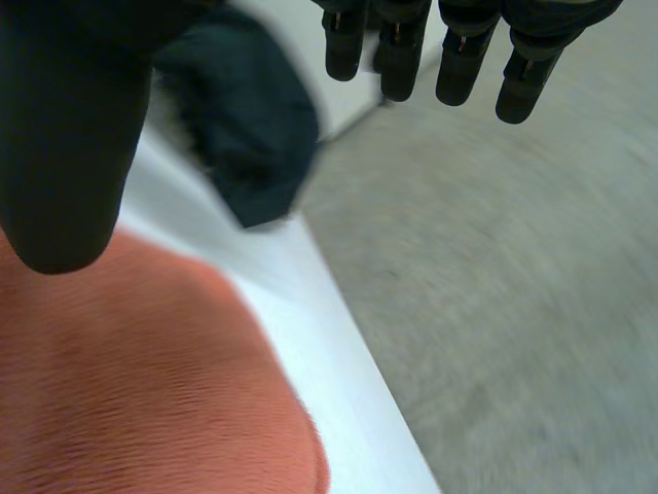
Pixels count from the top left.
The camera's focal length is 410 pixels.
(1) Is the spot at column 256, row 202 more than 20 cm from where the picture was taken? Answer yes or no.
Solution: Yes
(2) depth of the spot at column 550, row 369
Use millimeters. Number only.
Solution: 525
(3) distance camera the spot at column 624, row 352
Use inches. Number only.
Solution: 19.4
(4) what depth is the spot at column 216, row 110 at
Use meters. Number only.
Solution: 0.463
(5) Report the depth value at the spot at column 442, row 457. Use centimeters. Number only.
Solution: 54.8
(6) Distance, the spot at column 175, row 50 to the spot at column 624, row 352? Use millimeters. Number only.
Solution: 637
